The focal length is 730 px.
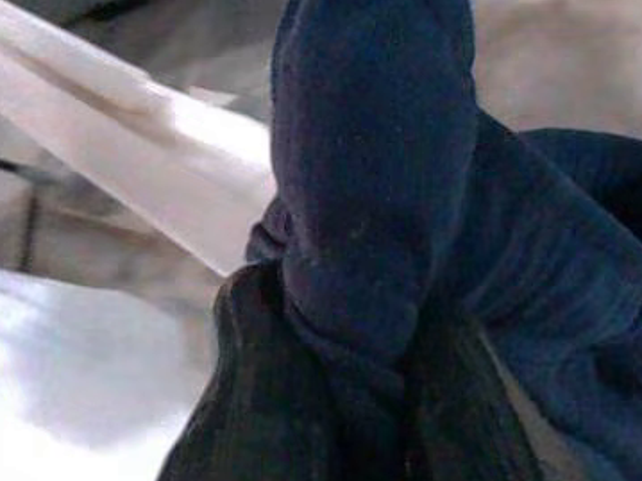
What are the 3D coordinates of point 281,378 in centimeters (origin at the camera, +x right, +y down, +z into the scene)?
(-0.4, 1.3, 6.7)

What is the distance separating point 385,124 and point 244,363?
0.03 m

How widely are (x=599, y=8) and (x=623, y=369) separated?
88.1 centimetres

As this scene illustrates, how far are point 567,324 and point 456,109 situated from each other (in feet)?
0.17

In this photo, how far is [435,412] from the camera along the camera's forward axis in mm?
64

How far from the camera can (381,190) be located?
70 mm

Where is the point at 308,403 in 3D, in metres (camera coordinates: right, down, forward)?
(-0.001, 0.015, 0.065)

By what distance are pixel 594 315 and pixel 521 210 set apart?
26mm

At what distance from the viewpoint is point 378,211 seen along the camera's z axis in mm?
70

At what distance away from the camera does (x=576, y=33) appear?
2.941 feet

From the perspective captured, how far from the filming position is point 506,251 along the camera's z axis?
0.325 ft

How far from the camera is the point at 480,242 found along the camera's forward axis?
3.79 inches

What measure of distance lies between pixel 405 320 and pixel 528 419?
0.01m

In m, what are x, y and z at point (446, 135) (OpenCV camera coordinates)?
(0.012, -0.010, 0.072)

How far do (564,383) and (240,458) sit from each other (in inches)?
2.90

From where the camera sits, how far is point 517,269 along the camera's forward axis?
0.10 metres

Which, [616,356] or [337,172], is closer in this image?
[337,172]

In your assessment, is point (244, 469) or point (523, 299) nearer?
point (244, 469)

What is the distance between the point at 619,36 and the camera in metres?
0.88

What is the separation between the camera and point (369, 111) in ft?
0.23
